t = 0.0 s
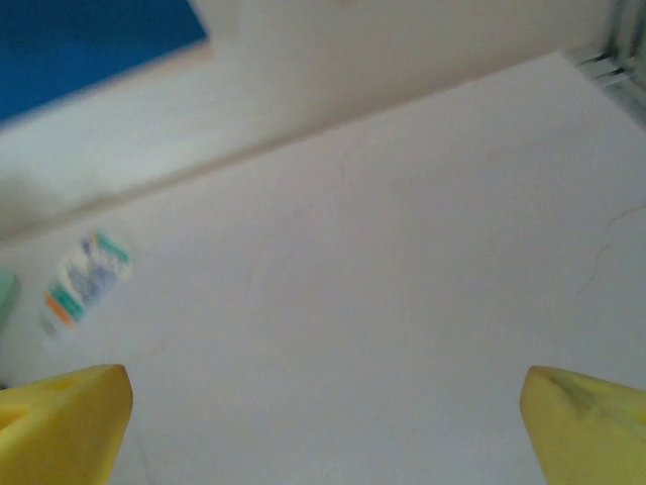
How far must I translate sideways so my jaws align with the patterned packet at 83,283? left: 25 cm
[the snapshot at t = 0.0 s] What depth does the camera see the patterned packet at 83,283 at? 41 cm
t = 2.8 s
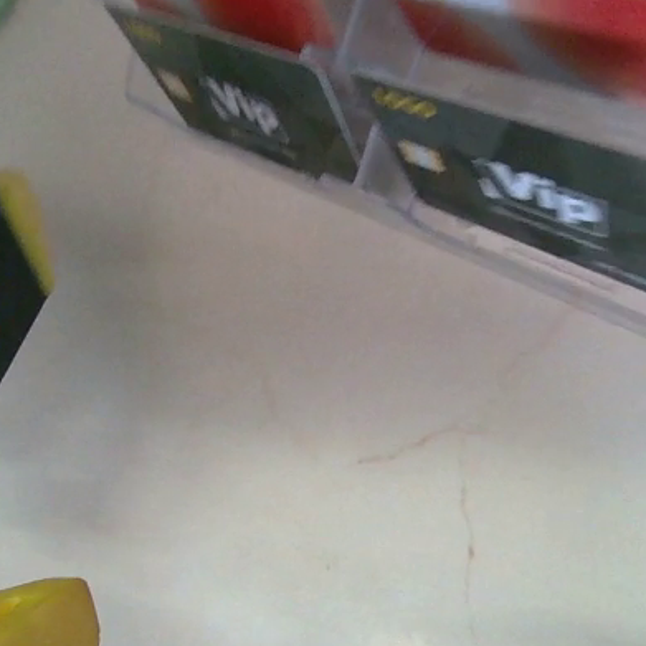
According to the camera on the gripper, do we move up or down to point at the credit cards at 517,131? up
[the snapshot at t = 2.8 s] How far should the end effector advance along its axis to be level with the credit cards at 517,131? 6 cm
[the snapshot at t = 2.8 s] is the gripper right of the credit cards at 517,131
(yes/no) no
